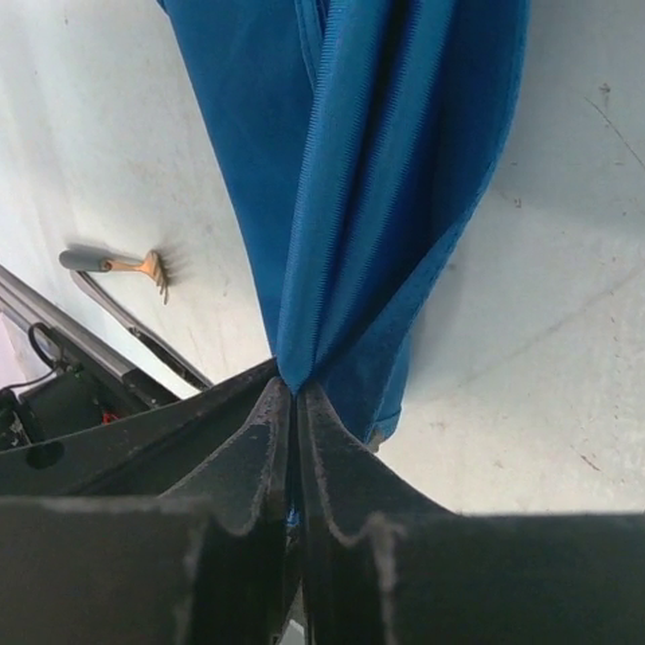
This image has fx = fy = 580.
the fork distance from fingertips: 0.341 m
